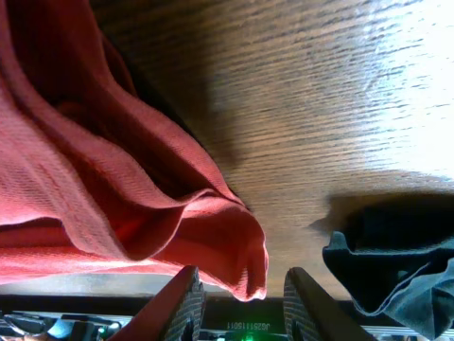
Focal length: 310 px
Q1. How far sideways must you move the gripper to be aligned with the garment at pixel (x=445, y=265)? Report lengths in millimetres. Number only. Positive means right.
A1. 94

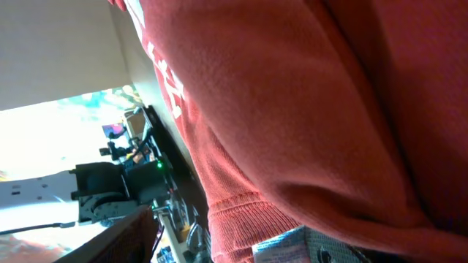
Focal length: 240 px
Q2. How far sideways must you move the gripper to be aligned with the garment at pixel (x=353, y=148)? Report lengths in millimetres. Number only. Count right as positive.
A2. 35

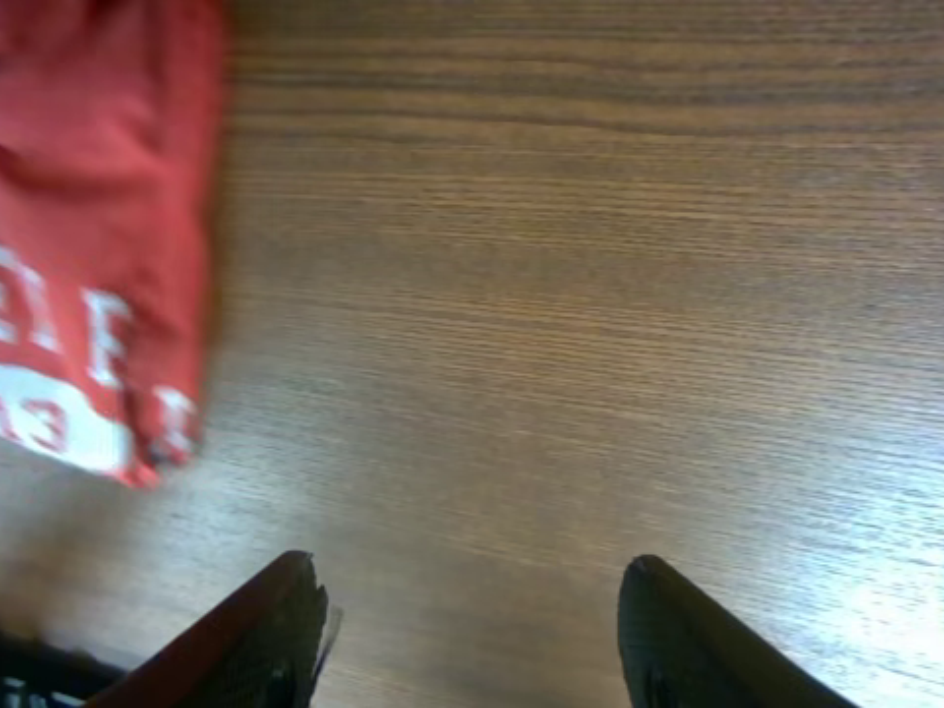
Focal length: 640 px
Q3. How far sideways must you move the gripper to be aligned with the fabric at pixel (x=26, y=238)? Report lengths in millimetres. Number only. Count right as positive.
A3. -190

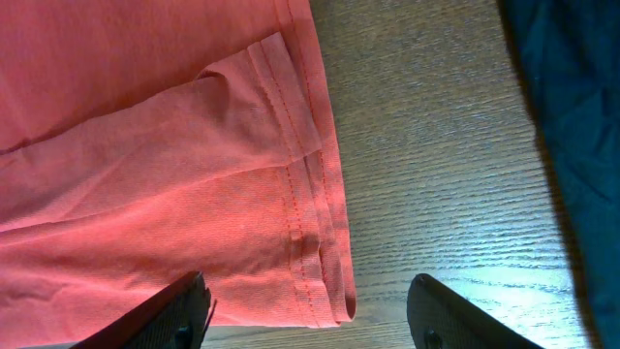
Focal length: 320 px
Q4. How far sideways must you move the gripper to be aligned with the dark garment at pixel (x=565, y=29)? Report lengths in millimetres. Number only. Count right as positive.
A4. 95

